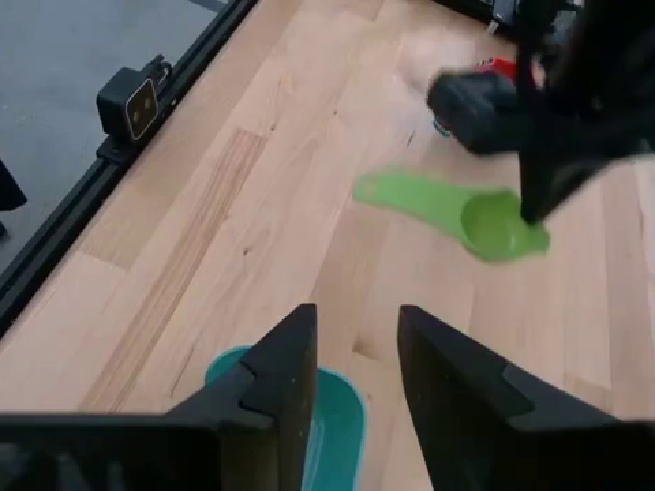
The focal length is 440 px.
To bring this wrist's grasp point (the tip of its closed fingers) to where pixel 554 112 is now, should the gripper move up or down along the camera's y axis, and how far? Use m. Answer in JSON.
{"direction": "up", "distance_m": 0.086}

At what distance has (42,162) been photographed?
4.023 ft

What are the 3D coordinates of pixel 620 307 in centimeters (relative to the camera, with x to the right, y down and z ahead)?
(30.1, 6.4, 46.1)

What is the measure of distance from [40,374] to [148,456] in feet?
1.101

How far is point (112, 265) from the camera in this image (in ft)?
1.155

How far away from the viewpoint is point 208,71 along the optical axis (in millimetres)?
478

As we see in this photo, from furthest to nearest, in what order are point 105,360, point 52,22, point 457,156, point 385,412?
1. point 52,22
2. point 457,156
3. point 385,412
4. point 105,360

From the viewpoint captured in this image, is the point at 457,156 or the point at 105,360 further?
the point at 457,156

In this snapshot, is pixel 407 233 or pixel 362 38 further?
pixel 362 38

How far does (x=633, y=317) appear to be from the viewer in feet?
1.507

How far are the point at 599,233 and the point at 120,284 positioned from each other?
49.9 cm

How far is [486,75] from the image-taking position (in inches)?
9.28

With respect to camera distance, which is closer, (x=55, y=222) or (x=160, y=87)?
(x=55, y=222)

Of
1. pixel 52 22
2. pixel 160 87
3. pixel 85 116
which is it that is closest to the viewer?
pixel 160 87

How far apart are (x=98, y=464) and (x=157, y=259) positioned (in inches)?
13.80

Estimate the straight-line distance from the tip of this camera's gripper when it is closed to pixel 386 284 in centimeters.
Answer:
30.0

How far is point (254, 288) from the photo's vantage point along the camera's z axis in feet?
1.220

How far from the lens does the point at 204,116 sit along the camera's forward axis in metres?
0.447

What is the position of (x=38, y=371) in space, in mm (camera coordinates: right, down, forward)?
(-202, 88, 304)

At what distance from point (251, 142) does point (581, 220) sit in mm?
378

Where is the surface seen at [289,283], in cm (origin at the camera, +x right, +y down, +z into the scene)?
(-3.2, 3.2, 38.3)

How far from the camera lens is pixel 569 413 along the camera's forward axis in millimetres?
57

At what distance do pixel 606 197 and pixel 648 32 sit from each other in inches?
15.46

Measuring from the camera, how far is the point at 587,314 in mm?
447

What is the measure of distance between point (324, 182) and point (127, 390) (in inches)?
9.99

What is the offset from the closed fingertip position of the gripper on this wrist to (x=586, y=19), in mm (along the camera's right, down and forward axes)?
(118, -127, 106)

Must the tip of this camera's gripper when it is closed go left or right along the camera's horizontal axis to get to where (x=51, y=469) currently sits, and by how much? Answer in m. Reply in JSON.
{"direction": "left", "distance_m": 0.030}
